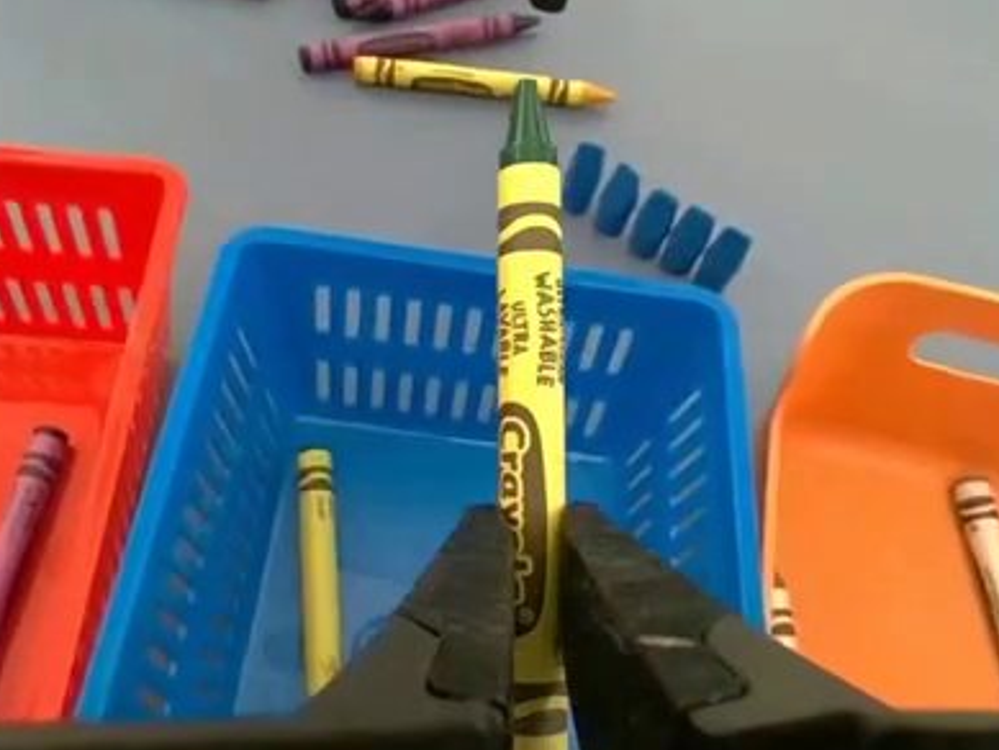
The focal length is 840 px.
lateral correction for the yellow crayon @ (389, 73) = left
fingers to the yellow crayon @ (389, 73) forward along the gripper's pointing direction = 21 cm
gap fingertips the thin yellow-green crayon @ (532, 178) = 5 cm
